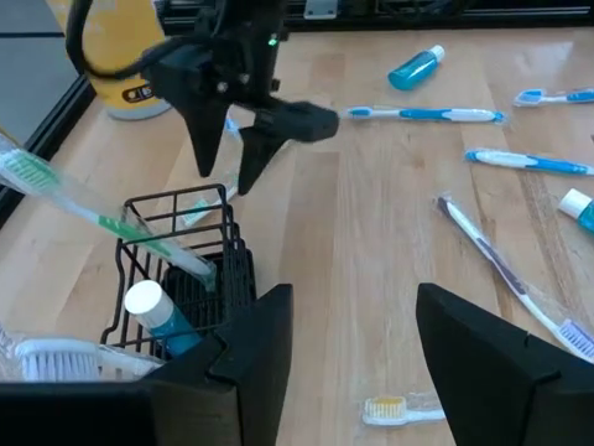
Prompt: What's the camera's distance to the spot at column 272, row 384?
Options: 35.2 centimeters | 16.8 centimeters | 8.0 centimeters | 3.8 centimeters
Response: 8.0 centimeters

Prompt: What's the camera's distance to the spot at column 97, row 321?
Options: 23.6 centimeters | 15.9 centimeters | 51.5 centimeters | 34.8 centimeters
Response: 34.8 centimeters

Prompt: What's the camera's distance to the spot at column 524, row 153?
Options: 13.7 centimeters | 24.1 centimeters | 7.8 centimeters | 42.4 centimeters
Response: 42.4 centimeters

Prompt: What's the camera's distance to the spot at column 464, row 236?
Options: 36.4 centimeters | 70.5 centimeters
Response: 36.4 centimeters

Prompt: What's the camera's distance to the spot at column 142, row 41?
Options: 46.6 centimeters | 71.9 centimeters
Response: 46.6 centimeters

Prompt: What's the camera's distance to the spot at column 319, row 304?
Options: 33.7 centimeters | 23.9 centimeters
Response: 33.7 centimeters

